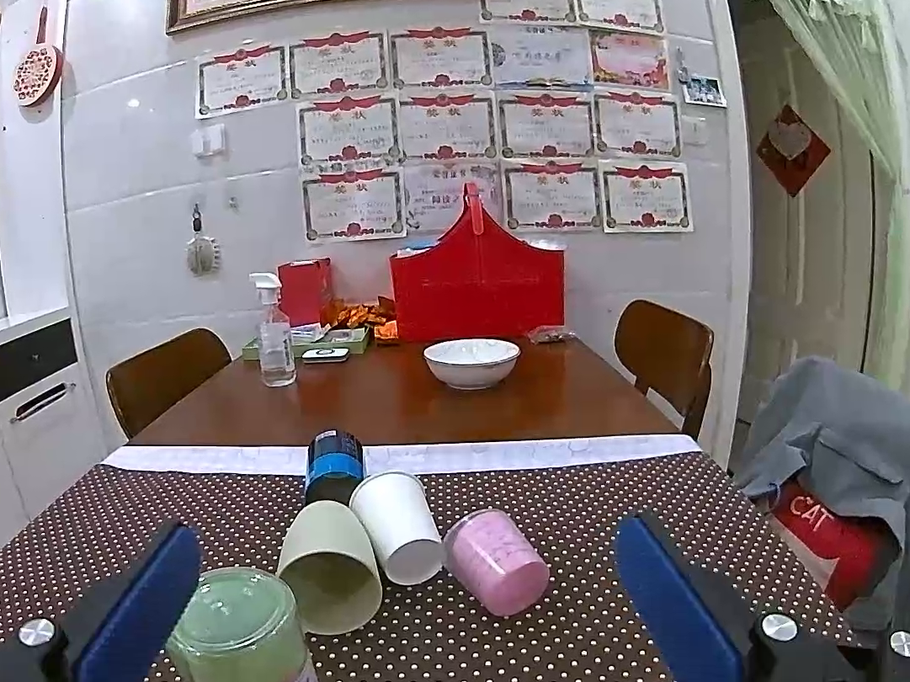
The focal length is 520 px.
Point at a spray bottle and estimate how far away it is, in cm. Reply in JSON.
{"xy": [275, 336], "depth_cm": 95.9}
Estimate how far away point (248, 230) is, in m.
1.370
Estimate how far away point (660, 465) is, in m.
0.561
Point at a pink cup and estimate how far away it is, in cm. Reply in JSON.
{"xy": [498, 561], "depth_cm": 35.7}
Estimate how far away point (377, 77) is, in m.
1.231
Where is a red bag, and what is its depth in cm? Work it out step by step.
Position in the image: (477, 294)
Edges: (390, 267), (564, 256)
Apparent size = sqrt((564 - 390)^2 + (267 - 256)^2) = 174 px
Actual size: about 41.1 cm
Distance from the camera = focal length * actual size / apparent size = 520 * 41.1 / 174 = 122.8 cm
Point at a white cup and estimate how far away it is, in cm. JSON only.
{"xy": [401, 525], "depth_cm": 40.9}
